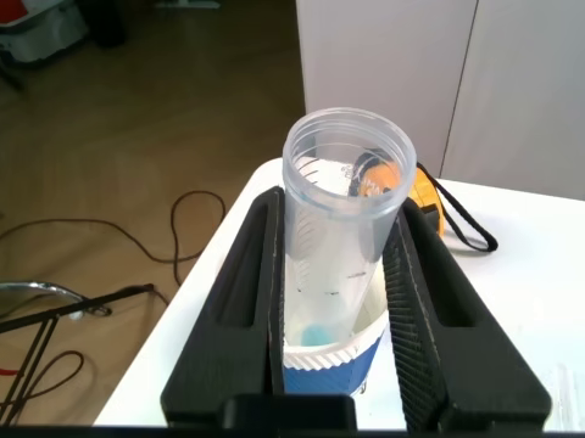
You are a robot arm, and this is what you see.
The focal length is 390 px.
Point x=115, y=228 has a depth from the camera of 55in.
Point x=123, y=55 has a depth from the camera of 94in.
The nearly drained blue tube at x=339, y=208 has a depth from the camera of 4in.
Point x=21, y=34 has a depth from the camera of 93in.
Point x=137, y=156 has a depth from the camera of 67in.
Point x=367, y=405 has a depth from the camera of 8in.
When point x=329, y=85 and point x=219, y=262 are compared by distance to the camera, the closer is point x=219, y=262.
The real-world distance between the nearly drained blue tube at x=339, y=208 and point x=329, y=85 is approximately 34in.
